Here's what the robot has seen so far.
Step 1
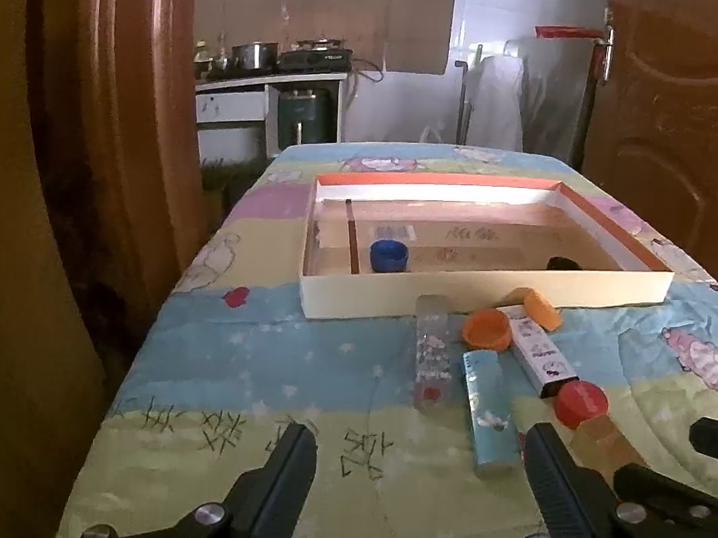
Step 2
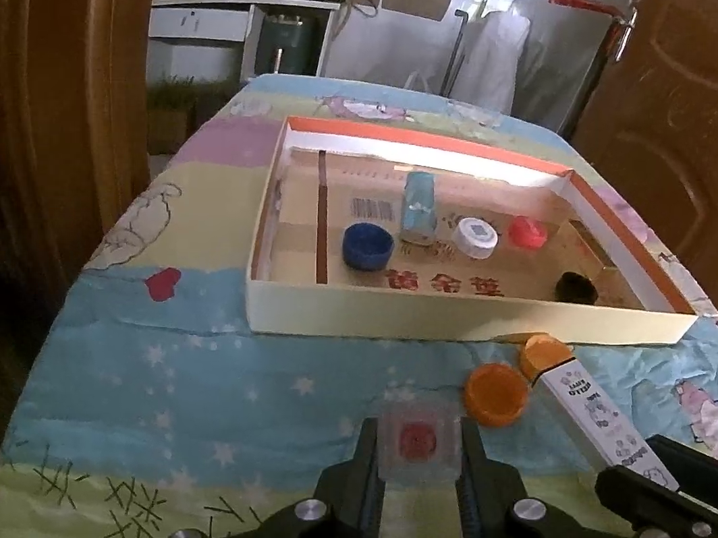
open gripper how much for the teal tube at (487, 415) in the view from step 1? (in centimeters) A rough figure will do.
2 centimetres.
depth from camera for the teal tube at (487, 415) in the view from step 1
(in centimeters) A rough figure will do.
20 centimetres.
